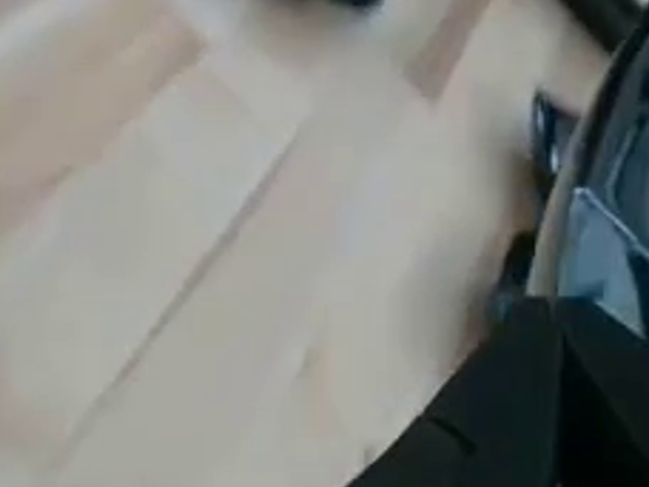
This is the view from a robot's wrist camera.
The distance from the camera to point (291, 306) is 30 cm.
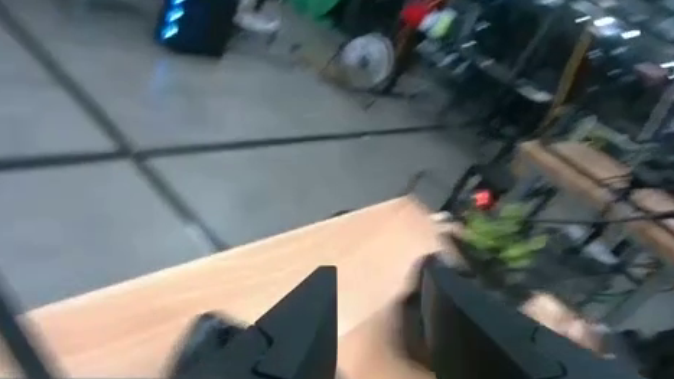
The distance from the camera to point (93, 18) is 317 cm.
